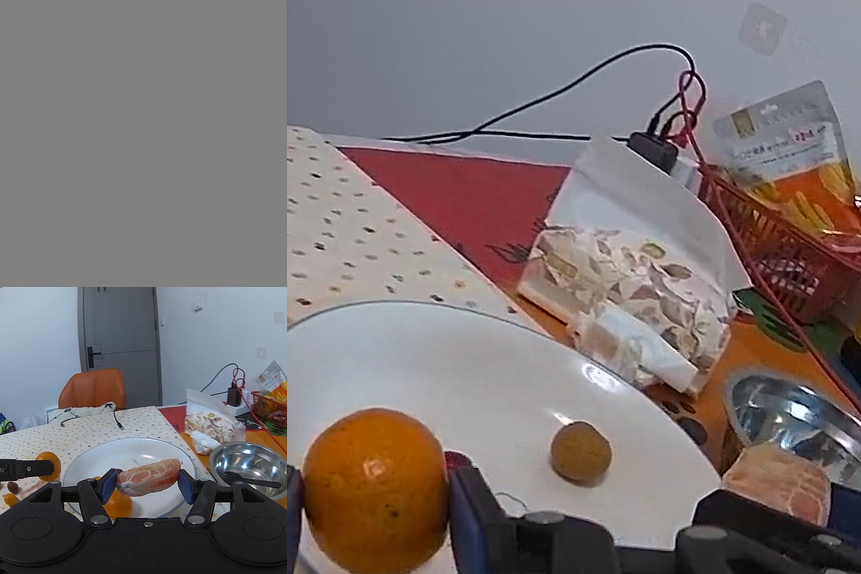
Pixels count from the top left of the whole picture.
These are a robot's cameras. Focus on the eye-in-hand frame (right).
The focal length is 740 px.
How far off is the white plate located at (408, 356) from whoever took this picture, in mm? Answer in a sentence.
The range from the camera to the white plate located at (408, 356) is 324 millimeters.
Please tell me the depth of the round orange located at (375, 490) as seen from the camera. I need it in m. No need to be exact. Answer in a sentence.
The distance between the lens and the round orange located at (375, 490) is 0.14 meters.
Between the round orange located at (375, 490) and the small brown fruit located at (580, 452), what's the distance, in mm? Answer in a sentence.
The Euclidean distance from the round orange located at (375, 490) to the small brown fruit located at (580, 452) measures 190 millimeters.
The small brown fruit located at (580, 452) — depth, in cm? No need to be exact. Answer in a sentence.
Looking through the camera, the small brown fruit located at (580, 452) is about 32 centimeters away.
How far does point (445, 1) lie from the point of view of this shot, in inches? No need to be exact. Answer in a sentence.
In this image, the depth of point (445, 1) is roughly 46 inches.
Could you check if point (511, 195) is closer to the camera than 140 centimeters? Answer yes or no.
yes
